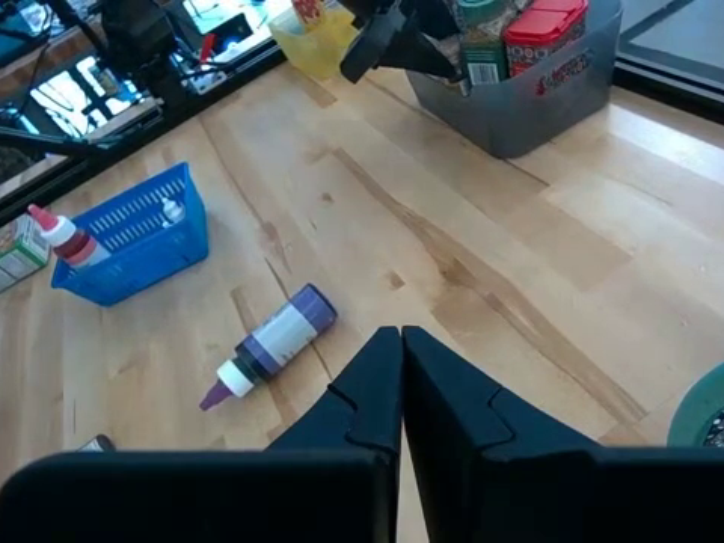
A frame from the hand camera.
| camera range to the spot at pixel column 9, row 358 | 0.514 metres |
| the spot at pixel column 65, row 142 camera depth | 0.711 metres |
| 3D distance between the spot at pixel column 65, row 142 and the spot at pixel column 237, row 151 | 0.289 metres |
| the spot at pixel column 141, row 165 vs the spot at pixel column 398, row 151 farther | the spot at pixel column 141, row 165 |
